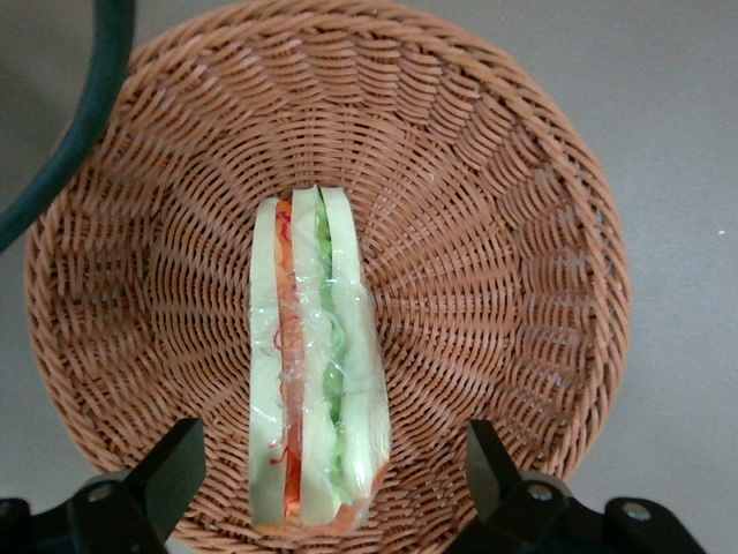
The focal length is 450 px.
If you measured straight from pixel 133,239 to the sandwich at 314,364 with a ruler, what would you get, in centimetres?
about 14.7 cm
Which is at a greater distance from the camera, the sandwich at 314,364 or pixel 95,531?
the sandwich at 314,364
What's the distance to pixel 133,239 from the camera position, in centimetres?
about 25.1 cm
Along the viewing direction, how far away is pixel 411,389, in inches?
about 10.1 in
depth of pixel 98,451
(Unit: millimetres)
about 236 mm
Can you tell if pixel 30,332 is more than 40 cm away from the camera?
no
